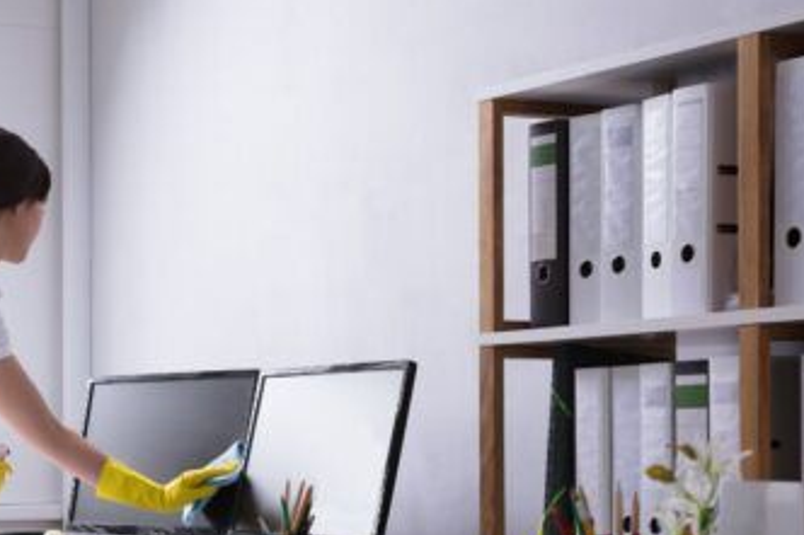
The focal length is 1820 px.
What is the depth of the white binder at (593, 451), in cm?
269.1
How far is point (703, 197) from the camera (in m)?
2.44
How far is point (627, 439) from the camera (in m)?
2.64
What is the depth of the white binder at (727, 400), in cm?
242.0
